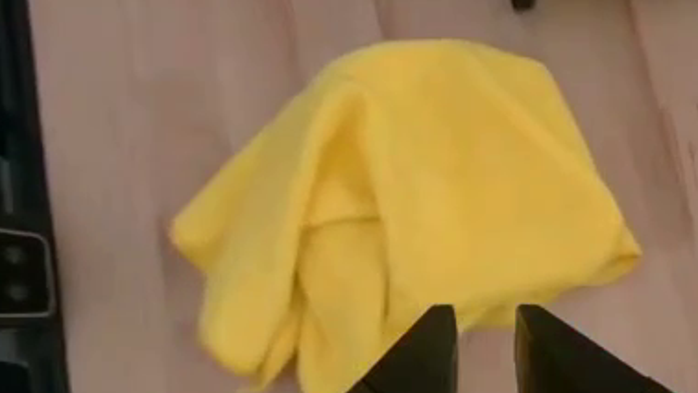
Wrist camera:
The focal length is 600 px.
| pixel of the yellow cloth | column 403, row 205 |
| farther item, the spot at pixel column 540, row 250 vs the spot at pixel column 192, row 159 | the spot at pixel column 192, row 159 |
